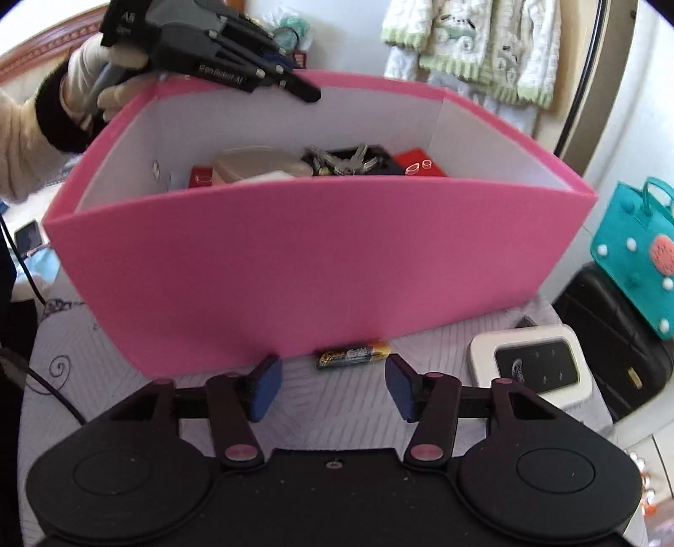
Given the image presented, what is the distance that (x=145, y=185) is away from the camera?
19.3 centimetres

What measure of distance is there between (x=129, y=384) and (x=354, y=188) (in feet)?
0.527

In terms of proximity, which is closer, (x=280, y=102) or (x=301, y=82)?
(x=301, y=82)

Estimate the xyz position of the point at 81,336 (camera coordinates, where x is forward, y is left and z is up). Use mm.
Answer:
(161, 170, -31)

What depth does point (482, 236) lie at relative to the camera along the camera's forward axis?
13.9 cm

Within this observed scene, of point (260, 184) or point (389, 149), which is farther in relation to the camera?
point (389, 149)

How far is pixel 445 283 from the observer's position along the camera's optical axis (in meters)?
0.162

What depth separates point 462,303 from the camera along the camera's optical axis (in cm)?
18.7

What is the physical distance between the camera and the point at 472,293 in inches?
7.12

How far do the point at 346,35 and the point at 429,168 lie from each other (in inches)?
51.88

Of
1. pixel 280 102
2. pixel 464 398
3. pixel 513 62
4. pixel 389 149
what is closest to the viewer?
pixel 464 398

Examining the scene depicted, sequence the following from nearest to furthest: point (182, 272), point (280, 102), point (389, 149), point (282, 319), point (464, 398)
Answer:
point (464, 398) < point (182, 272) < point (282, 319) < point (280, 102) < point (389, 149)

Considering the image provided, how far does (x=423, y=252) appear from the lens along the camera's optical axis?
0.135 m

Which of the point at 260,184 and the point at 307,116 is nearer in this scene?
the point at 260,184

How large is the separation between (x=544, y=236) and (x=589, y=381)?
11.5 centimetres

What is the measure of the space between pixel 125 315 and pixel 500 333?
0.213 meters

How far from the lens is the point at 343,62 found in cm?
120.3

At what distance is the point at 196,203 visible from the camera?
0.282ft

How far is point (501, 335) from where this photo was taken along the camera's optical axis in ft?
0.608

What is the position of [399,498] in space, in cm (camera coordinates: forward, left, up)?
(4.5, -1.2, -3.6)

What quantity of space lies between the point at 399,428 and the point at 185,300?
0.125 meters

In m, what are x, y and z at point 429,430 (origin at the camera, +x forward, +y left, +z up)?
(0.065, -0.022, -0.032)

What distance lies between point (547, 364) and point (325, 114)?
0.285m
